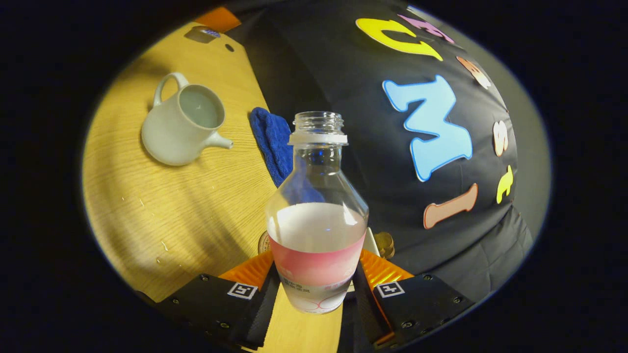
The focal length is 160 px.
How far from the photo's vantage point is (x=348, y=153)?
0.422 metres

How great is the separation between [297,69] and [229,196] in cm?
44.2

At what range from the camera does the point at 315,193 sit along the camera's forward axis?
0.242 feet

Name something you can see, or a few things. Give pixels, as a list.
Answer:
- white teapot (184, 124)
- wooden table (162, 205)
- clear water bottle (318, 216)

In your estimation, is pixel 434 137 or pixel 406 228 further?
pixel 406 228

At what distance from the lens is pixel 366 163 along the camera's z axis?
0.425 meters

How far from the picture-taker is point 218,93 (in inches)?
8.45

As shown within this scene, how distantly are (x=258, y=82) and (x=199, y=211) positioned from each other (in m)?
0.489

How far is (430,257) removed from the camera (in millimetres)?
503

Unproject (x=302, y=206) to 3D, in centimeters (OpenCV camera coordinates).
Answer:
(-0.6, 1.4, 7.1)

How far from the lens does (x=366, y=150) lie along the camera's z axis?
412mm

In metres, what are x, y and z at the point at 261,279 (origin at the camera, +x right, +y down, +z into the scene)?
(-0.035, 0.072, 0.077)

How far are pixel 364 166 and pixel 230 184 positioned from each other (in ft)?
1.143

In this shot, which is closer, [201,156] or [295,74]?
[201,156]

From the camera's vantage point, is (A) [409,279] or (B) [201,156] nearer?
(A) [409,279]

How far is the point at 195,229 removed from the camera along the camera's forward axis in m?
0.117

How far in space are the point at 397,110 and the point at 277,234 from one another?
1.508 feet

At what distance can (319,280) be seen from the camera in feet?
0.242
